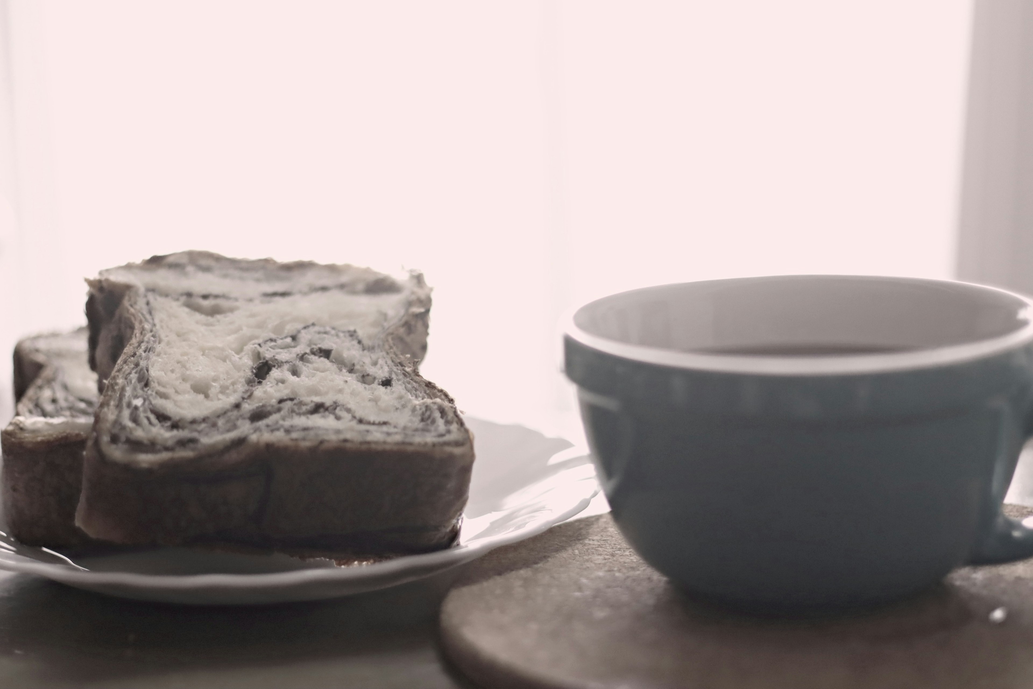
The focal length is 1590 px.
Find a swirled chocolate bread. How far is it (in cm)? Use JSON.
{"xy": [269, 409], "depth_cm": 40.3}
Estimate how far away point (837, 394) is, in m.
0.32
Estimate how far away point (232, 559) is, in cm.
39.8
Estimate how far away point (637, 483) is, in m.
0.34
